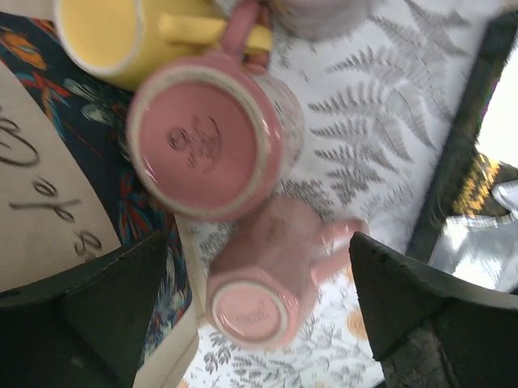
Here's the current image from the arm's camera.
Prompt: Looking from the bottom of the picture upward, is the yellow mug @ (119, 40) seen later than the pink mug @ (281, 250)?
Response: yes

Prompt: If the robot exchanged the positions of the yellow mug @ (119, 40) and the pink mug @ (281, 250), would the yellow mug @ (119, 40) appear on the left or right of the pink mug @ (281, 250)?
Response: right

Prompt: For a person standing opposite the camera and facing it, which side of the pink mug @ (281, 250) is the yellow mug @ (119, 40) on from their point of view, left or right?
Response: right

